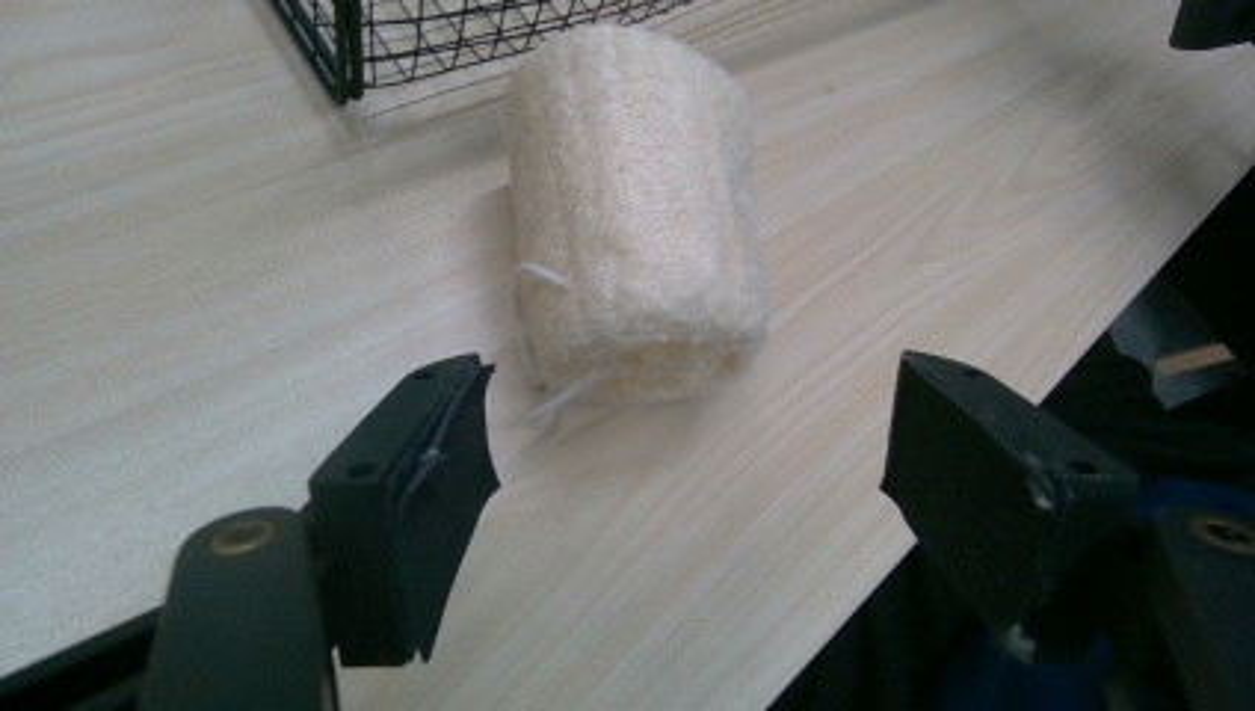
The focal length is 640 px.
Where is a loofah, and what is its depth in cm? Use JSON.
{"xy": [634, 214], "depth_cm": 13.7}
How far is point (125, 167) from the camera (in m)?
0.161
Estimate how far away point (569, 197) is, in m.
0.141
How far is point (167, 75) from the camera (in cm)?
17.3
